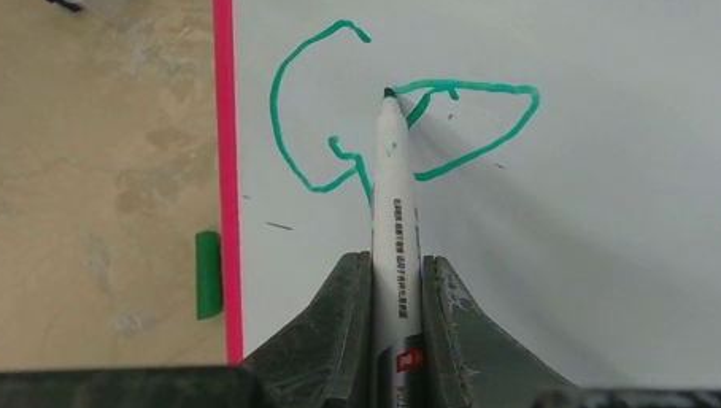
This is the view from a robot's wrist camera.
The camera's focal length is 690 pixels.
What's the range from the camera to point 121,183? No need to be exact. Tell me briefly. Roughly 38 cm.
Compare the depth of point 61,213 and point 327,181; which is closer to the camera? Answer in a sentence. Point 327,181 is closer to the camera.
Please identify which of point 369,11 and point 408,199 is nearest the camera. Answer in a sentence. It looks like point 408,199 is nearer.
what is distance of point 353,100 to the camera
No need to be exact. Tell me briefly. 18 cm.
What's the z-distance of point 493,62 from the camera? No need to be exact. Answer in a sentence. Its depth is about 17 cm.
